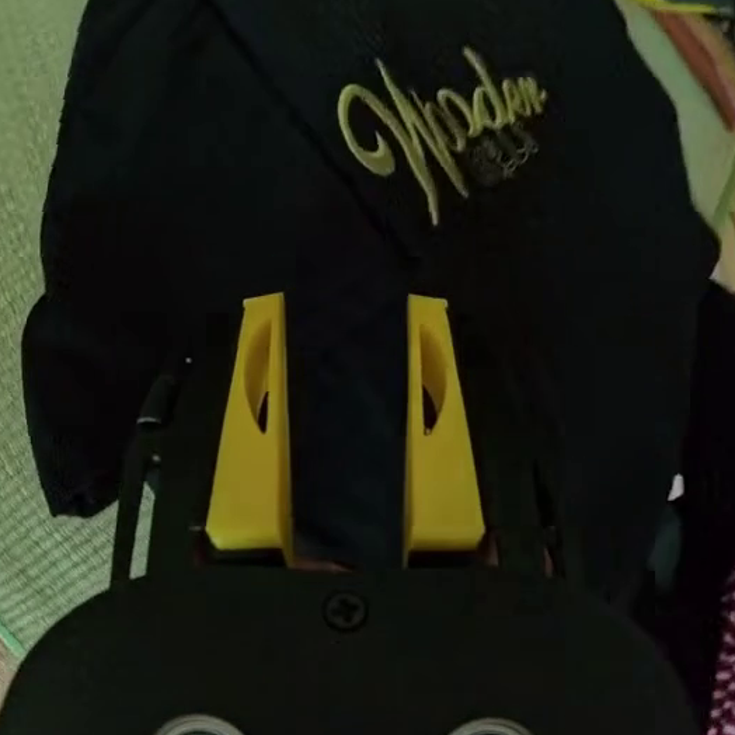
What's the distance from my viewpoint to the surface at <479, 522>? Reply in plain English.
The camera is separated from the surface at <479, 522> by 68 mm.

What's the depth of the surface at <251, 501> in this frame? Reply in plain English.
From the lens, the surface at <251, 501> is about 69 mm away.

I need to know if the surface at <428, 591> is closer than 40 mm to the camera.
Nope.

